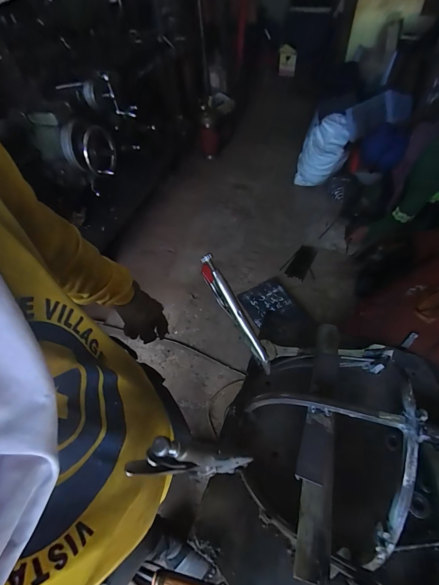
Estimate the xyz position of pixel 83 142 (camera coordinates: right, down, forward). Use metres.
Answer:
(-0.536, -0.594, 1.251)

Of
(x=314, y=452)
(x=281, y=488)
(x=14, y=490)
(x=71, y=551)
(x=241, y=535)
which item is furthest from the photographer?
(x=281, y=488)

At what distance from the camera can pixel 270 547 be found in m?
0.30

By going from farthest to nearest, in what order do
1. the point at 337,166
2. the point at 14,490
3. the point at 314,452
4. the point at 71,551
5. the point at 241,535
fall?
the point at 337,166 > the point at 241,535 > the point at 314,452 > the point at 71,551 > the point at 14,490

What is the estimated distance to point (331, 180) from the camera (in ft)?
7.10

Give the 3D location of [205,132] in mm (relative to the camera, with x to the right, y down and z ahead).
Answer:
(-106, -1277, 2480)

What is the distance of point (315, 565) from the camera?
0.829 ft

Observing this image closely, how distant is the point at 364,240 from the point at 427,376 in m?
1.47

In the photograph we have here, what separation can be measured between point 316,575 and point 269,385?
0.22 m

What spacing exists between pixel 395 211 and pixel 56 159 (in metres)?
1.64

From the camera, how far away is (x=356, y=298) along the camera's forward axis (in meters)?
1.48

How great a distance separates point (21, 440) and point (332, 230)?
80.13 inches

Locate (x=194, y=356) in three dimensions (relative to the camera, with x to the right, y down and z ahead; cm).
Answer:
(-11.8, 31.2, 142.6)

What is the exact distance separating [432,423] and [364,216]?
1674 millimetres

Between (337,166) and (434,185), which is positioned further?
(337,166)

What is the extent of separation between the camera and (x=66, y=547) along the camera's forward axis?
0.19 m

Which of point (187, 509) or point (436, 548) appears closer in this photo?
point (436, 548)

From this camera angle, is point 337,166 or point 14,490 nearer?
point 14,490

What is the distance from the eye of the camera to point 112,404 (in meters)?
0.26

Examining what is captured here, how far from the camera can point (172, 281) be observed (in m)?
1.69

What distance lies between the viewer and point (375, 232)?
1.66 meters

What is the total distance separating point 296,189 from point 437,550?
238.4 centimetres

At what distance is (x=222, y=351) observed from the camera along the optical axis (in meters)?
1.43
